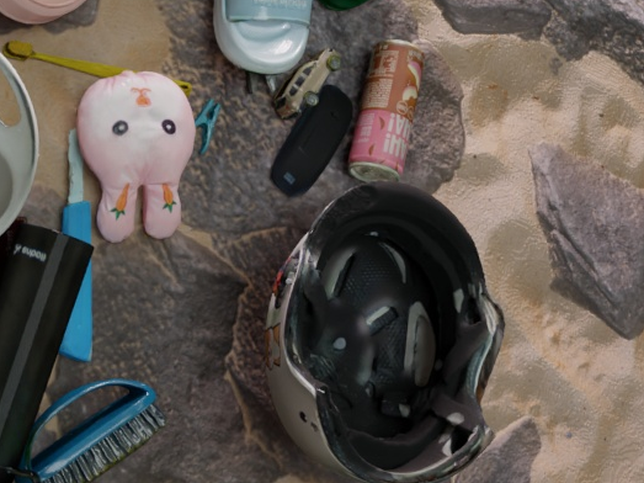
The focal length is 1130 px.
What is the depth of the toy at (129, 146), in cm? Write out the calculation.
Opposite edges: (123, 71), (123, 240)
True size ≈ 15.8 cm
Size in the image = 240 - 71 = 169 px
Depth = focal length * true size / size in the image = 1130 * 15.8 / 169 = 105.6 cm
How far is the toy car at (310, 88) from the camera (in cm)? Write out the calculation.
Opposite edges: (335, 51), (279, 117)
True size ≈ 8.9 cm
Size in the image = sqrt((335 - 279)^2 + (117 - 51)^2) = 87 px
Depth = focal length * true size / size in the image = 1130 * 8.9 / 87 = 115.6 cm
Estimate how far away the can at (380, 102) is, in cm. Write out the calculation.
Opposite edges: (403, 40), (371, 182)
True size ≈ 15.2 cm
Size in the image = sqrt((403 - 371)^2 + (182 - 40)^2) = 146 px
Depth = focal length * true size / size in the image = 1130 * 15.2 / 146 = 117.6 cm
